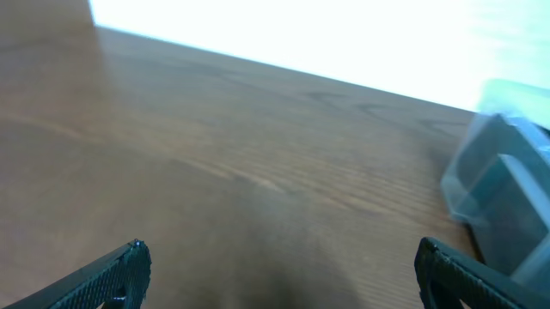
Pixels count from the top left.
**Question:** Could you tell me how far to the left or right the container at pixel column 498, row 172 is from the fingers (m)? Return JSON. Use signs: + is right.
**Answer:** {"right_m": 0.201}

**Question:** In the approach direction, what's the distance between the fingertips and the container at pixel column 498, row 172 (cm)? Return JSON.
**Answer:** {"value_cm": 14.8}

